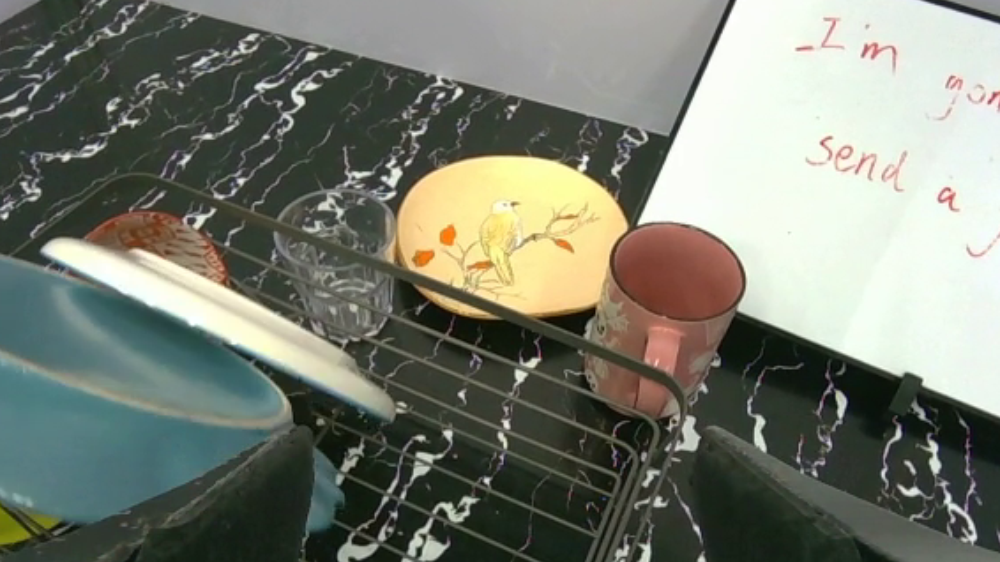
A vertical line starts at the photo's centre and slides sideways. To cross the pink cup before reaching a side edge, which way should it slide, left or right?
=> Right
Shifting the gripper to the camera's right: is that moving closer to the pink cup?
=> Yes
